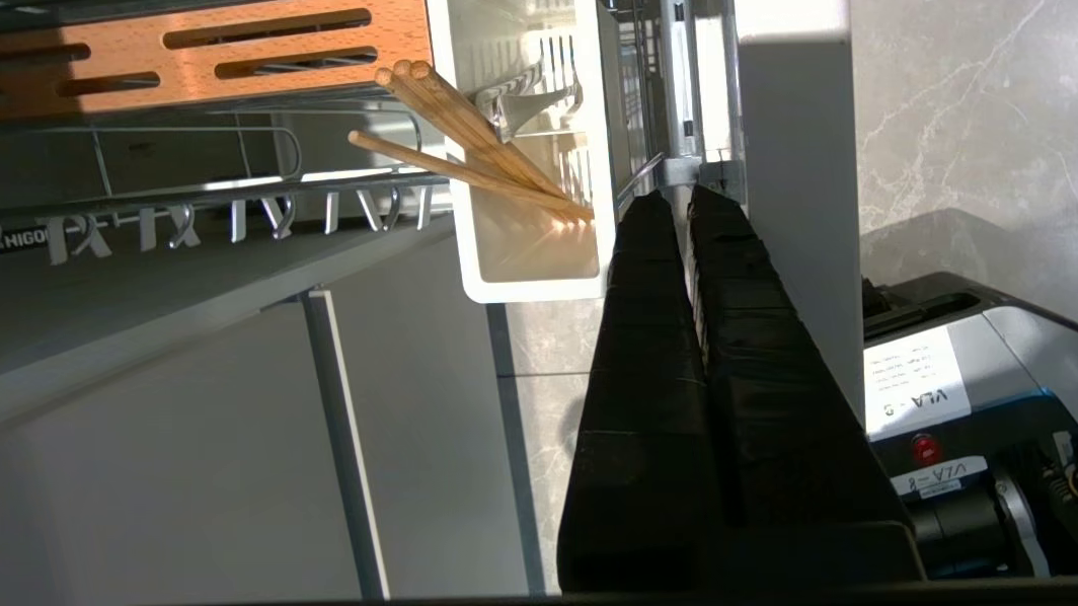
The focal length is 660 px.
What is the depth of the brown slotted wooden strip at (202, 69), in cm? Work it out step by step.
True span ≈ 4.8 cm
Opposite edges: (195, 10), (206, 102)
Span in pixels = √((206 − 195)² + (102 − 10)²) = 93 px
Depth = focal length × true span ÷ span in pixels = 660 × 4.8 ÷ 93 = 34.1 cm
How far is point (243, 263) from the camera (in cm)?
51.5
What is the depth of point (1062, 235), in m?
0.822
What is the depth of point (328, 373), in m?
0.512
